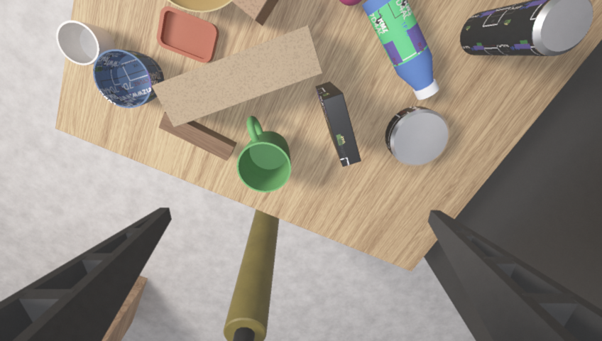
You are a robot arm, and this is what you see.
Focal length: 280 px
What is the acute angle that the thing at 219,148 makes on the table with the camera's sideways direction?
29 degrees
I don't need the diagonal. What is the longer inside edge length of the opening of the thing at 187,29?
62mm
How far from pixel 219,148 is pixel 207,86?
103mm
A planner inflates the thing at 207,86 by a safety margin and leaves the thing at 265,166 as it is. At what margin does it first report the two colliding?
22mm
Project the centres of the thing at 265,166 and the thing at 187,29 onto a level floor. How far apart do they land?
190mm
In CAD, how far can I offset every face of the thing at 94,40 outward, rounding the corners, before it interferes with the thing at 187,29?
63mm
